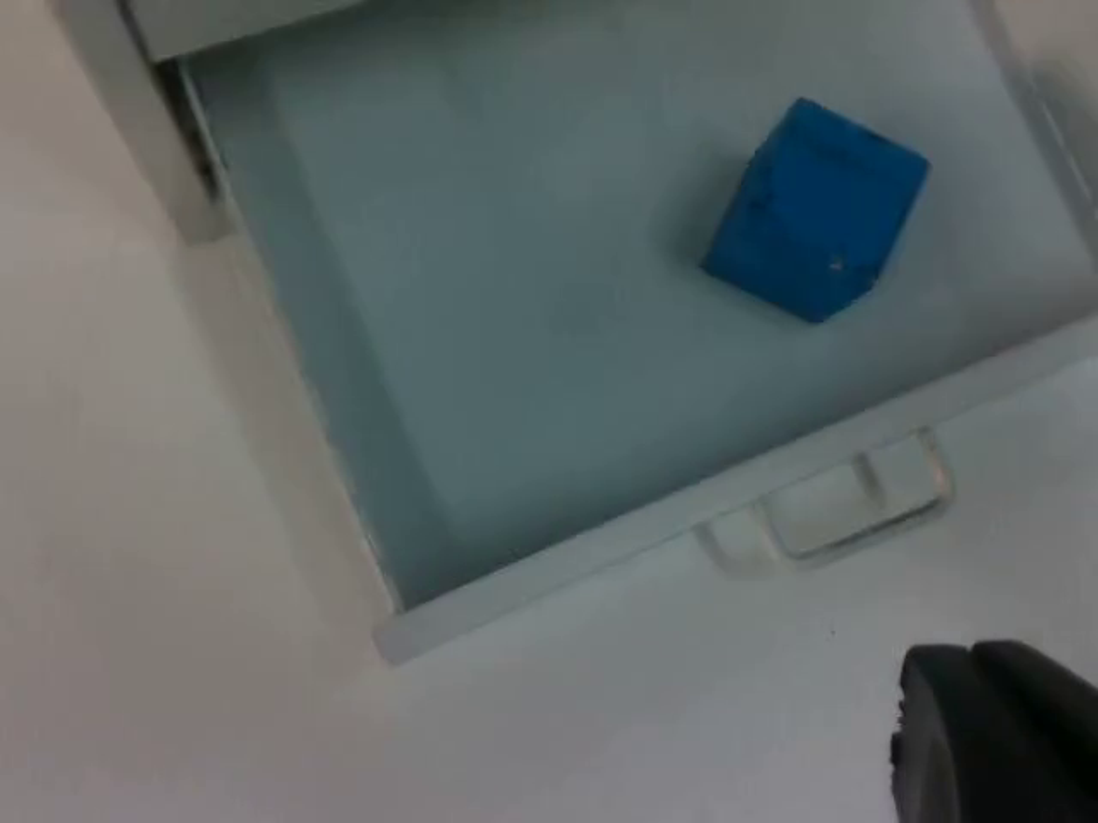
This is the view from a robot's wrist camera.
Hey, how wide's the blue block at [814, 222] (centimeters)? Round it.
6 centimeters

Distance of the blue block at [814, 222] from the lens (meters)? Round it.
0.35 meters

